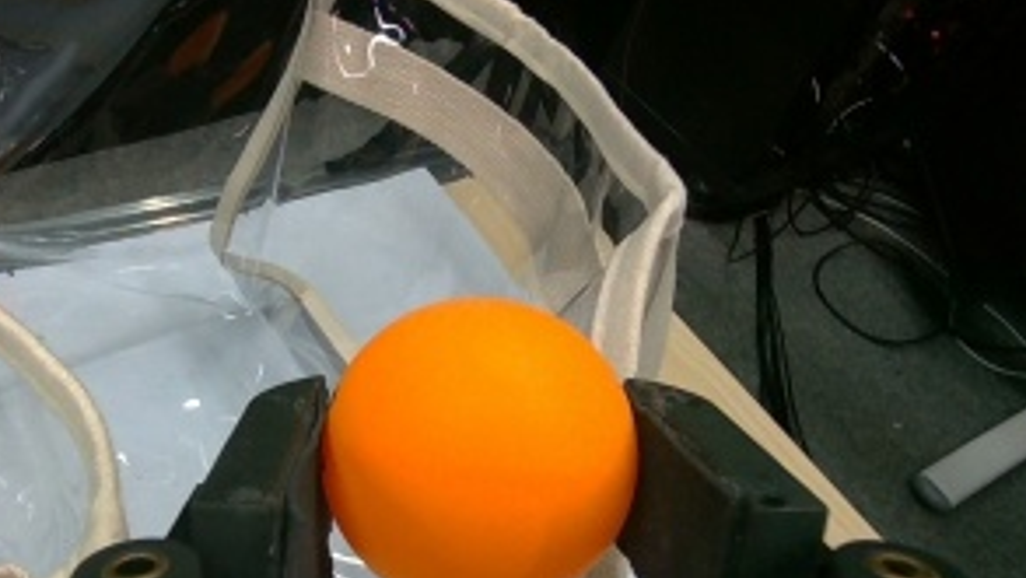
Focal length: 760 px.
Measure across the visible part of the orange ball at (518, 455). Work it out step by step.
Real size ≈ 3.6 cm
Edge pixels: (327, 455), (635, 455)
Size in the image = 635 − 327 = 308 px
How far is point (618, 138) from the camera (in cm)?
18.9
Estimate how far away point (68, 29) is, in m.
0.23
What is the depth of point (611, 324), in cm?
15.1
